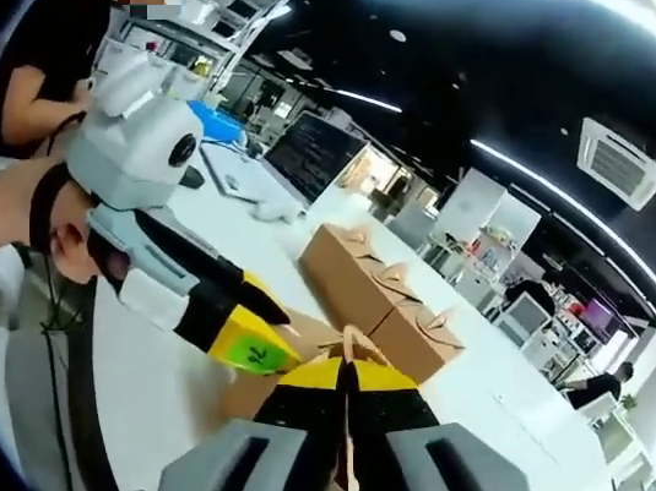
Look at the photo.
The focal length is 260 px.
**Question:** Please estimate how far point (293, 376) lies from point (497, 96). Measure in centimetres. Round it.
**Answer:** 349 cm

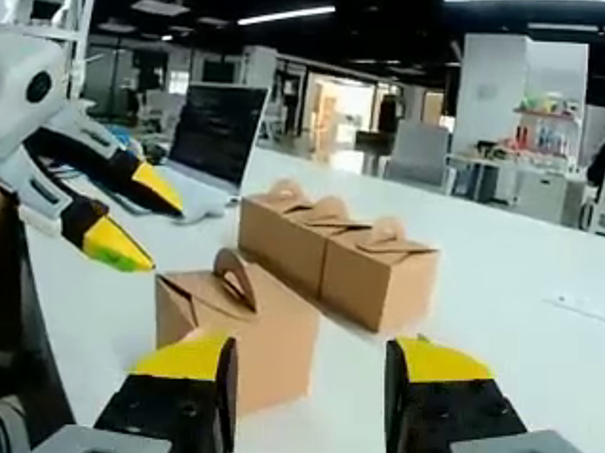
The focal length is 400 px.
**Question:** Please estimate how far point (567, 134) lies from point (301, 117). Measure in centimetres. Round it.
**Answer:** 333 cm

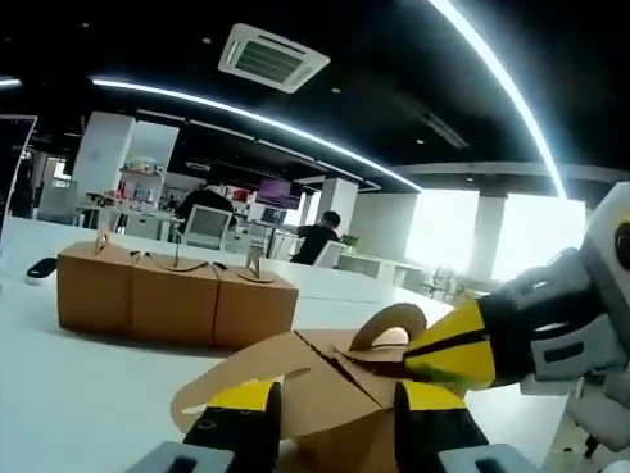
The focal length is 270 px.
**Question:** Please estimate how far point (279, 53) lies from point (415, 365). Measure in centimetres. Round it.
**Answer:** 258 cm

